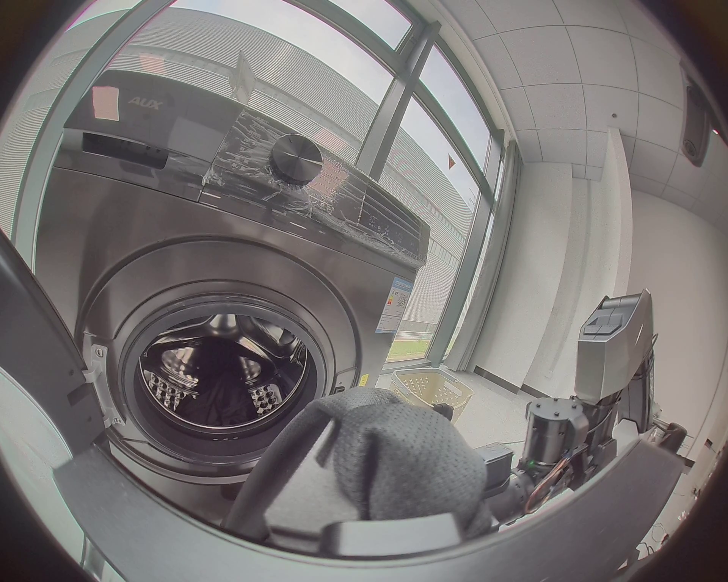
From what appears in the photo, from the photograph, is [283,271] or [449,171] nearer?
[283,271]

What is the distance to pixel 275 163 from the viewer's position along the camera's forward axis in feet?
0.556

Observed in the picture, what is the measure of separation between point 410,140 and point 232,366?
1.488 m

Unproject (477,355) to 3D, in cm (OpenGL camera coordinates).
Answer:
(134.1, -78.3, -206.3)

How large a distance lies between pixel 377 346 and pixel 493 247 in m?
2.116

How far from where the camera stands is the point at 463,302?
1.881 metres

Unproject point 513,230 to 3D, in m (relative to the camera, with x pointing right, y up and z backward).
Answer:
(1.787, 0.711, -1.954)

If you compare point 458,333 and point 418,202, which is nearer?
point 418,202

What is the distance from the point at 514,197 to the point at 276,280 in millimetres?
2795

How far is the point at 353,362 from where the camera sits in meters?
0.356

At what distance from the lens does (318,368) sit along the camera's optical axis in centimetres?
30.6

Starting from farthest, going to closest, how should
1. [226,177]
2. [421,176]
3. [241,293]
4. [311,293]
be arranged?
[421,176]
[311,293]
[241,293]
[226,177]

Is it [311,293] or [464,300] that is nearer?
[311,293]

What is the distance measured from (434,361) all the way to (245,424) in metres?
1.924

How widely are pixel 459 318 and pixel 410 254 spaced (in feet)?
6.394

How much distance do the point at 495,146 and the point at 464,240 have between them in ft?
4.354

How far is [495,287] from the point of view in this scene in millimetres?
2031

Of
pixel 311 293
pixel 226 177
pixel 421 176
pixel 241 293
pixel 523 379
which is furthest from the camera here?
pixel 523 379

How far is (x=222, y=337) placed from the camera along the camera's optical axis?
44.3 cm

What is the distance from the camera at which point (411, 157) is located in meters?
1.109

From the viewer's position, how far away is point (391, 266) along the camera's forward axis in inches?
13.16

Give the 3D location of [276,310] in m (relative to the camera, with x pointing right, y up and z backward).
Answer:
(-0.112, -0.027, -0.238)

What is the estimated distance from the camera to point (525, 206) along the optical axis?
1.865 meters
